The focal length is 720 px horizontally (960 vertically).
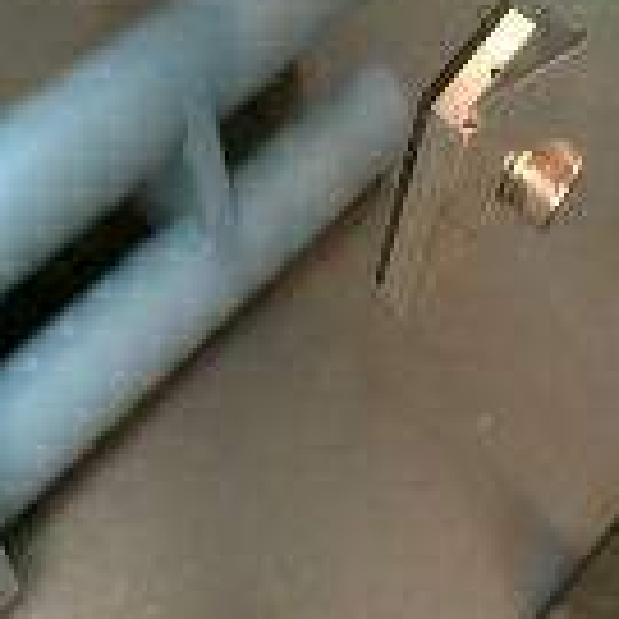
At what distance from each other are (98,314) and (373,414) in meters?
0.061

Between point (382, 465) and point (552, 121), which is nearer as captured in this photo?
point (552, 121)

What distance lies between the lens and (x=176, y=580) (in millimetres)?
139

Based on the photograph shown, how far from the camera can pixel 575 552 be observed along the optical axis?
15.3 cm

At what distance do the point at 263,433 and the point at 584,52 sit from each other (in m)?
0.086

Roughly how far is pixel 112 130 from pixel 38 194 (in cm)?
1.5

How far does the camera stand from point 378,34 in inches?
7.67

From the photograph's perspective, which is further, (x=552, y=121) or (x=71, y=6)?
(x=71, y=6)

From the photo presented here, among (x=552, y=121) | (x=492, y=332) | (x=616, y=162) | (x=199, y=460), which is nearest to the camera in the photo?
(x=552, y=121)

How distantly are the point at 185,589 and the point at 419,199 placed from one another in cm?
7.1

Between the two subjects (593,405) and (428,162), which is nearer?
(428,162)

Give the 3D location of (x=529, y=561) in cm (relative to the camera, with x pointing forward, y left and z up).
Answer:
(15.1, -4.2, -3.7)

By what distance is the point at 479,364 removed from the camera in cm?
16.5

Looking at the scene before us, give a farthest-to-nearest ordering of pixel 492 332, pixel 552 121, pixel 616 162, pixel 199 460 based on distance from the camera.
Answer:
pixel 616 162
pixel 492 332
pixel 199 460
pixel 552 121

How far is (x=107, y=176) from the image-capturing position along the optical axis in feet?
0.384

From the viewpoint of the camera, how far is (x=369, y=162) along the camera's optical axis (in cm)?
16.1

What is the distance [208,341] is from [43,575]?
0.161 feet

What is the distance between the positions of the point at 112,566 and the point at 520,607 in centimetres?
7.9

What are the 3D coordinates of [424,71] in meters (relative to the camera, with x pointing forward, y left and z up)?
(0.192, -0.030, 0.048)

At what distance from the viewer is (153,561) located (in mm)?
139

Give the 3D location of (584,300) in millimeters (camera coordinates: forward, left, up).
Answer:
(174, -62, 2)

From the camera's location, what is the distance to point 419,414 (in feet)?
0.519

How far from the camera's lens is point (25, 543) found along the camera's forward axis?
0.136m
